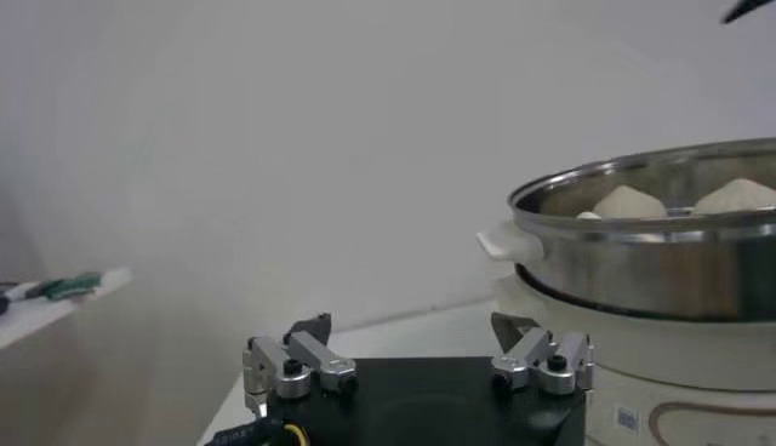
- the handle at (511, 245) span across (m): 0.058
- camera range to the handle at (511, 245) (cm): 34.6
